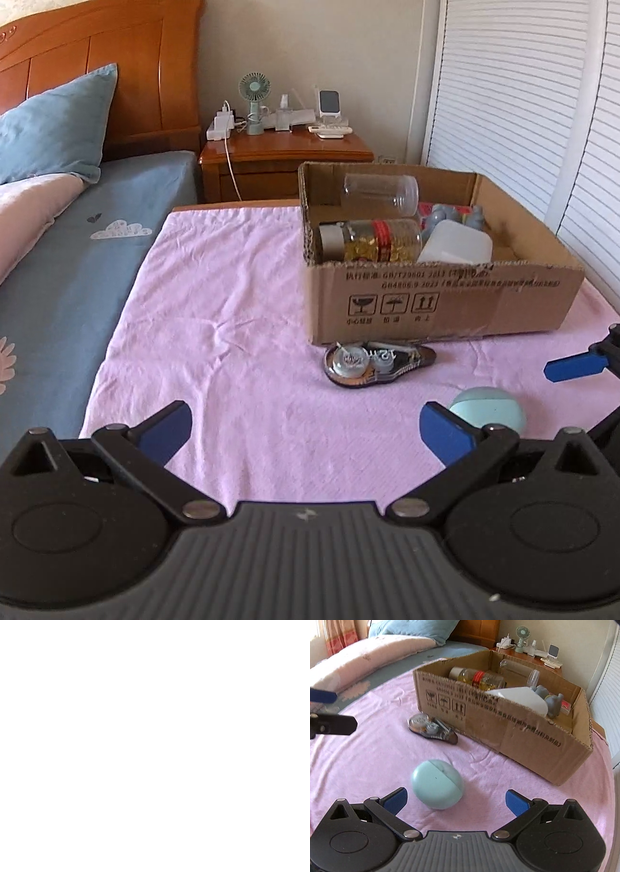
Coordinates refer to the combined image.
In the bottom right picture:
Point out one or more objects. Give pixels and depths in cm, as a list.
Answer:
- teal egg-shaped case [437,784]: 14.6 cm
- pink cloth [360,767]: 17.3 cm
- cardboard box [523,734]: 15.8 cm

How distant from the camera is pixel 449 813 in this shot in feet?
0.487

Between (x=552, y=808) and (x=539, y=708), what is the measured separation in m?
0.158

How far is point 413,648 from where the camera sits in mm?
695

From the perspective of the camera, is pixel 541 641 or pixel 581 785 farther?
pixel 541 641

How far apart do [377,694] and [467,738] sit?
24.0cm

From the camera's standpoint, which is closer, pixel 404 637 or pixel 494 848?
pixel 494 848

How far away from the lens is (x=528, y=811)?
0.074 meters

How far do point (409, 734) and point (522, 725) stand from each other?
0.157 metres

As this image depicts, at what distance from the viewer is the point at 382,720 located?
0.237 metres

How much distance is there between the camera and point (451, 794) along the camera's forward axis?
143 mm

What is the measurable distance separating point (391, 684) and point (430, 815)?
1.045ft

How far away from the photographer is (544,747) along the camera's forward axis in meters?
0.150

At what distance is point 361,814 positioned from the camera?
0.070 m

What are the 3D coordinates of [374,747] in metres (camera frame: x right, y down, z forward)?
(-0.133, 0.001, 0.198)

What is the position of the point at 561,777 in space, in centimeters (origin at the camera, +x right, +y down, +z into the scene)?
(11.7, 3.6, 15.5)

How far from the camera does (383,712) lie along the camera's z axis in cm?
25.1
